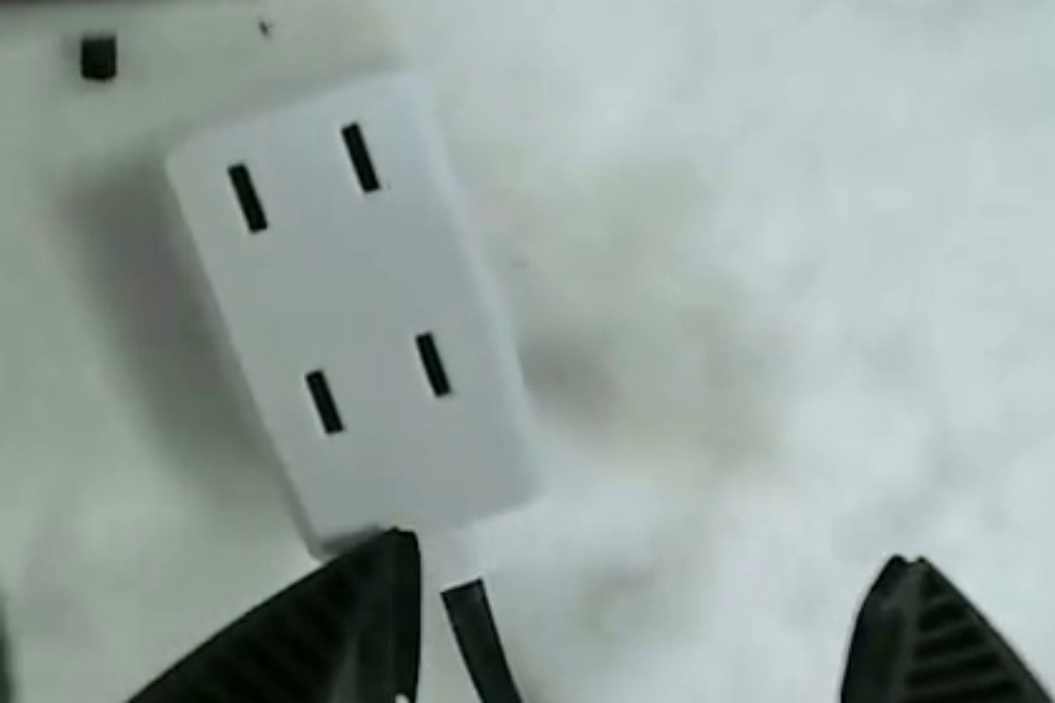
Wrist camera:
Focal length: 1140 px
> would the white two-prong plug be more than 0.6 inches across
yes
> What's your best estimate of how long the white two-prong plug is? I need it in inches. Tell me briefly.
The actual length of the white two-prong plug is close to 1.8 inches.
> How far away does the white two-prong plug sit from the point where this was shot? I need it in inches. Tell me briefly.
The white two-prong plug lies at roughly 4.6 inches from the camera.
